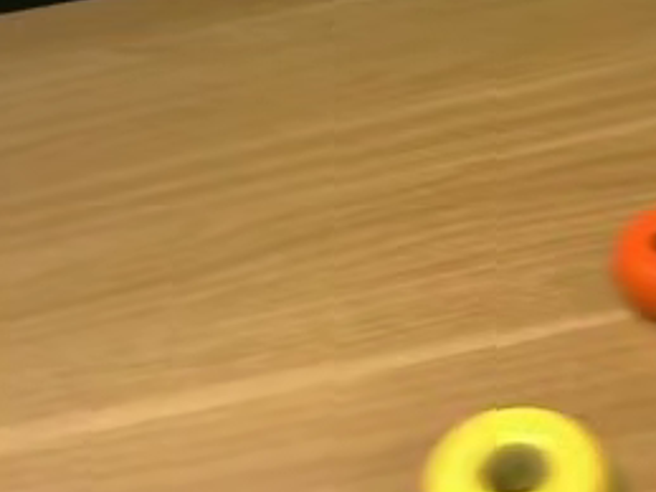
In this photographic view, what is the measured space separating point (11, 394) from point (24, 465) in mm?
35

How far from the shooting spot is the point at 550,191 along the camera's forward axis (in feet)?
1.22

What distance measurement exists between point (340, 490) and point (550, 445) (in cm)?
6.5

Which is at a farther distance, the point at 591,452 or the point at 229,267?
the point at 229,267

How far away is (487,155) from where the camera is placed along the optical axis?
40.0cm

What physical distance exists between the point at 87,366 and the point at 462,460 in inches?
5.92

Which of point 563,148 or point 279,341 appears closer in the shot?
point 279,341

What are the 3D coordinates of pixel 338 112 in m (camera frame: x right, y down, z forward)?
(0.006, -0.058, 0.451)

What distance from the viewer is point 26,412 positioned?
0.34m

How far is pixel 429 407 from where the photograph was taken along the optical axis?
0.30m

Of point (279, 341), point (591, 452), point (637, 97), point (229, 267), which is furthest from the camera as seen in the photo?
point (637, 97)

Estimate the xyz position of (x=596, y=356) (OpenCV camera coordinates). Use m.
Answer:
(0.082, 0.034, 0.297)

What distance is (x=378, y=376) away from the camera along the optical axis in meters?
0.31

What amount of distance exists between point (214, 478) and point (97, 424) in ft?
0.16

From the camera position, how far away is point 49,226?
0.42 metres

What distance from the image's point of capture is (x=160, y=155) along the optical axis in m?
0.45

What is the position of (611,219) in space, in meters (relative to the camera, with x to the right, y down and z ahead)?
(0.102, -0.010, 0.349)

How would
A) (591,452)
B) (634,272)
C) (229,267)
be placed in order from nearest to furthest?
(591,452) < (634,272) < (229,267)

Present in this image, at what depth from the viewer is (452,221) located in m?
0.37

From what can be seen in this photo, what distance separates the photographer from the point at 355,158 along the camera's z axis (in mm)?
418

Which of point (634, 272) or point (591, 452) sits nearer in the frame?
point (591, 452)

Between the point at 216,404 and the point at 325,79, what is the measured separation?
208 millimetres

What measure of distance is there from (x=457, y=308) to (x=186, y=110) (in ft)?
0.66
